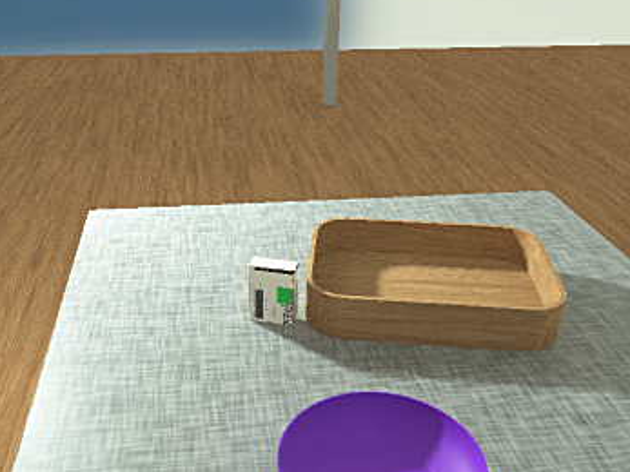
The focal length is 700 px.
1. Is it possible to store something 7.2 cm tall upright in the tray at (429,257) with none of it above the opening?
No
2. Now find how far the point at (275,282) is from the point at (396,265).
Around 15.1 cm
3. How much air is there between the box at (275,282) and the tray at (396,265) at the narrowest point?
Around 0.7 cm
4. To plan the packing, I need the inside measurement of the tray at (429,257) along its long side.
Around 19.7 cm
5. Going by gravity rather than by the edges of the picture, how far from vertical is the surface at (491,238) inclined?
Around 0°
